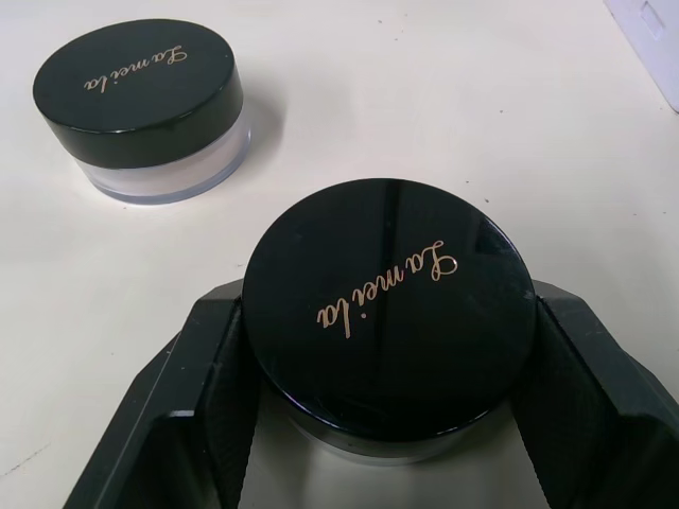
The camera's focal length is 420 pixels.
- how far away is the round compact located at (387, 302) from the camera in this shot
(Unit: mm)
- 73 mm
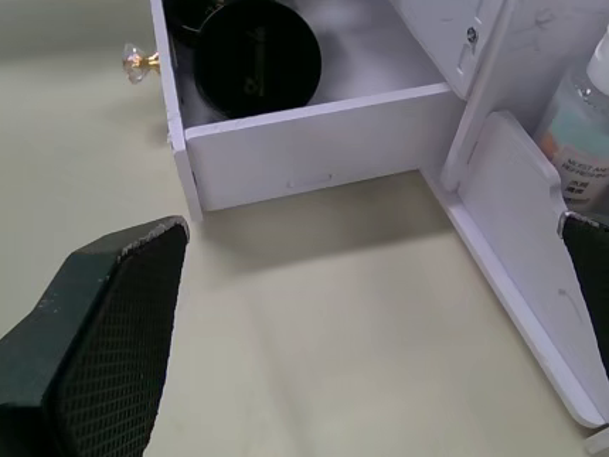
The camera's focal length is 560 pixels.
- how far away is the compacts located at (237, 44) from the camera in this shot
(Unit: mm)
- 223 mm
